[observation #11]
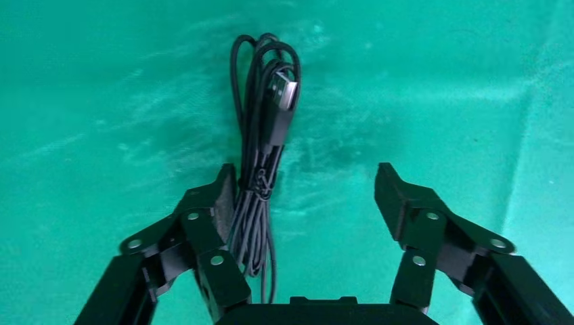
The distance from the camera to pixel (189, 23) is 5.4 inches.
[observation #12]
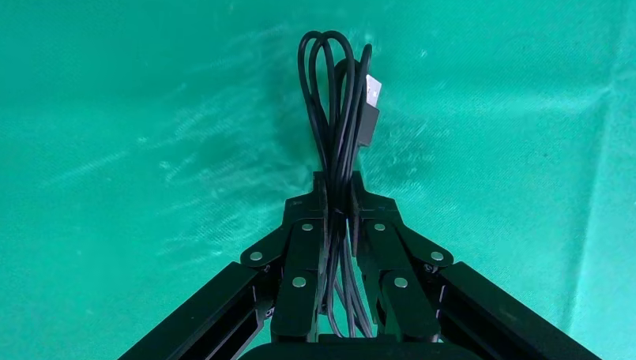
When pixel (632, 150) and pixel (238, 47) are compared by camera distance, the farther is pixel (632, 150).
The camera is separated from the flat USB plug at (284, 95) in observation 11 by 5.3 inches.
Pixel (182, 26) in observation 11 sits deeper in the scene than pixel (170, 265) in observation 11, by 1.2 inches.
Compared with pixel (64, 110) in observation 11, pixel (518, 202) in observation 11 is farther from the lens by 1.5 inches.
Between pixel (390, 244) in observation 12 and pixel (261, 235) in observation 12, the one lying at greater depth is pixel (261, 235) in observation 12.
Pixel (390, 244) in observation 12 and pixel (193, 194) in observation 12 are 4.4 inches apart.
